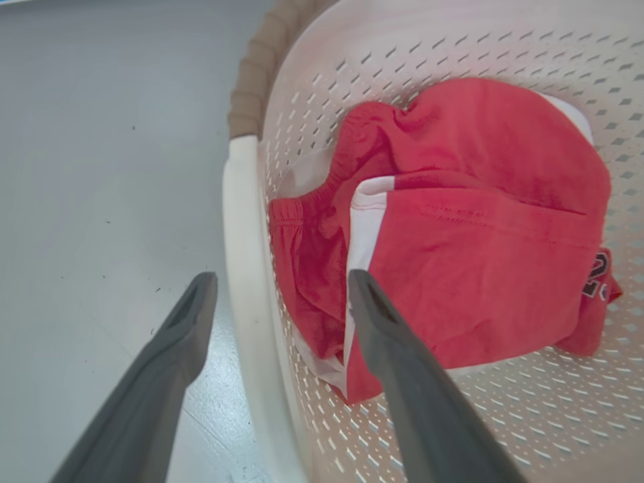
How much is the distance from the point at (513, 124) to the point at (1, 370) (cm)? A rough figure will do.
about 38 centimeters

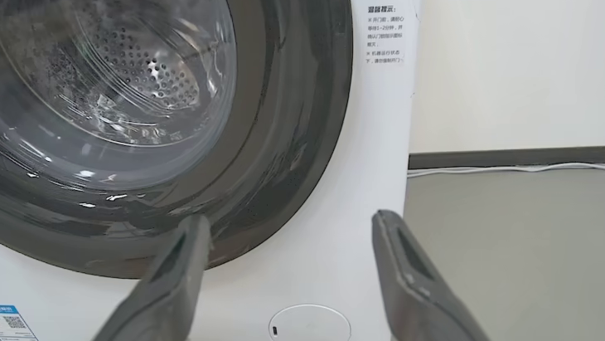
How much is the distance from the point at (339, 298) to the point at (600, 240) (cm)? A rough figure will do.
about 66 centimeters

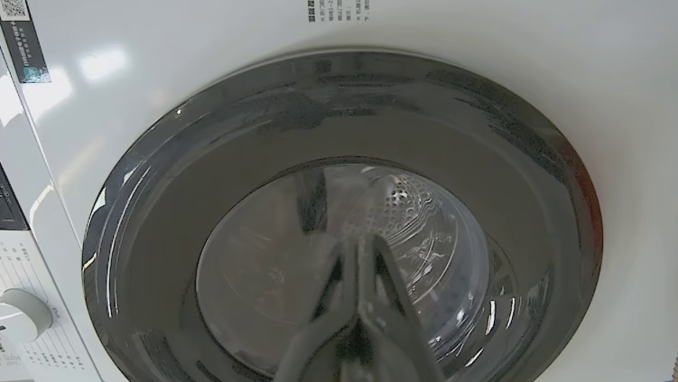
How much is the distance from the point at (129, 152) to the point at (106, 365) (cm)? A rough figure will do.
about 30 centimeters

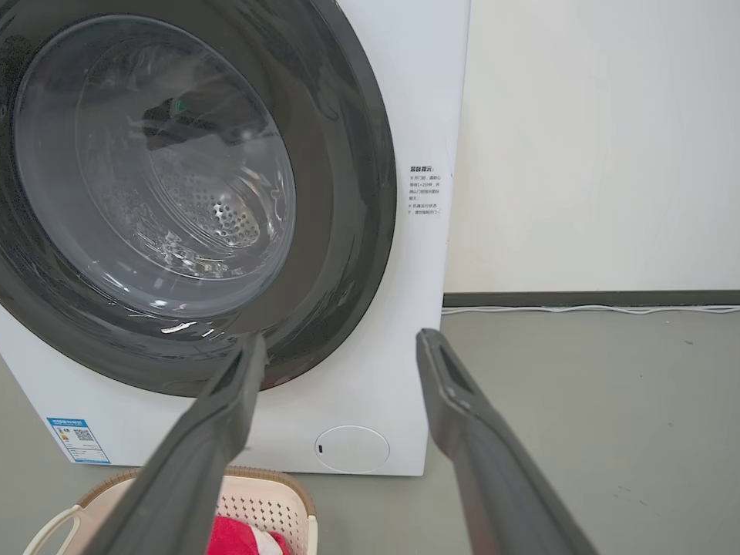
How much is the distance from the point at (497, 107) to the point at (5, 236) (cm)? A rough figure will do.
about 98 centimeters

